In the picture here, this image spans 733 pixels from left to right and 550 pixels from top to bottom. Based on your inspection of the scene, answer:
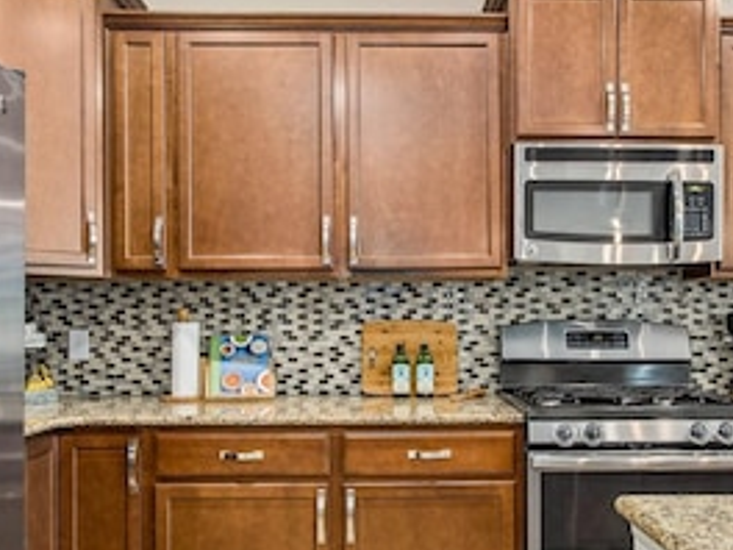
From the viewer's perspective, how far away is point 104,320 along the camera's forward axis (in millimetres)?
3801

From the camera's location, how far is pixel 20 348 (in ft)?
7.10

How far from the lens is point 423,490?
3.19 m

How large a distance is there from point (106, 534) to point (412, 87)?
1.84 m

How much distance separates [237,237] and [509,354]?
3.68 ft

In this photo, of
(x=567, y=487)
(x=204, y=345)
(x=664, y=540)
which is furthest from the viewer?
(x=204, y=345)

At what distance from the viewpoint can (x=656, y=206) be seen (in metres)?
3.47

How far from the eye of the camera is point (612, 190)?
3462mm

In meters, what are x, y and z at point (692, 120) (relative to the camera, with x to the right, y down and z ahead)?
(1.15, -0.54, 3.44)

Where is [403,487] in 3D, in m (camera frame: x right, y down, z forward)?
(0.12, 0.69, 3.19)

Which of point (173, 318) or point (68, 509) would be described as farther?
point (173, 318)

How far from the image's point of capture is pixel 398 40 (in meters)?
3.53

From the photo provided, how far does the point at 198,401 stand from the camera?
11.8ft

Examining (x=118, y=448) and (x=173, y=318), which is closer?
(x=118, y=448)

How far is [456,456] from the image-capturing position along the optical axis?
3.19 metres

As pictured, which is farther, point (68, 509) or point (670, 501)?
point (68, 509)

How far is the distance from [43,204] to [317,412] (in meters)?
1.11

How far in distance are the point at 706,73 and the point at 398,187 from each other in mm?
1151

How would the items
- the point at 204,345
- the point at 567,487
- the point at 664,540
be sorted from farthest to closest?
the point at 204,345 > the point at 567,487 > the point at 664,540

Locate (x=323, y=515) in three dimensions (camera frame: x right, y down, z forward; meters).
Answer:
(-0.14, 0.78, 3.18)

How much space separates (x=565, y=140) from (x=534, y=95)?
0.62 ft

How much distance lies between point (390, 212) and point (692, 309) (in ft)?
4.24

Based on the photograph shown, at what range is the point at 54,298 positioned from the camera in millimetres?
3806
